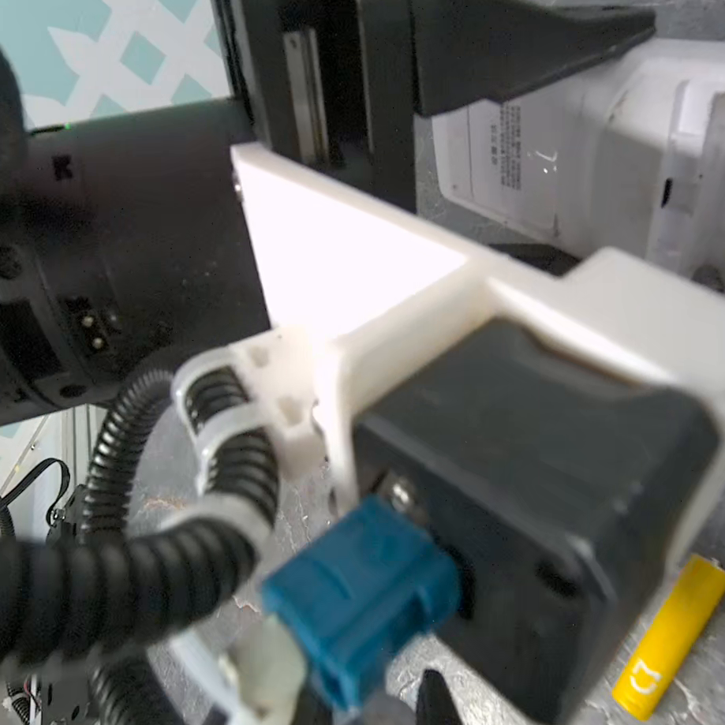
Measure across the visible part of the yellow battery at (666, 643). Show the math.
True size ≈ 4.3 cm
Endpoints: (627, 711), (714, 565)
Apparent size = √((714 − 627)² + (711 − 565)²) = 170 px
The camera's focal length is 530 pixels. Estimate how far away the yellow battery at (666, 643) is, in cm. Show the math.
Distance from the camera = focal length × true size / apparent size = 530 × 4.3 / 170 = 13.4 cm
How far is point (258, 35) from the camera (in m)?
0.085
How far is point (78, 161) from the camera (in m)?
0.101
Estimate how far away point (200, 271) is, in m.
0.107
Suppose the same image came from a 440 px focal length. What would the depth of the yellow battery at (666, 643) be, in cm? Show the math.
Distance from the camera = focal length × true size / apparent size = 440 × 4.3 / 170 = 11.1 cm
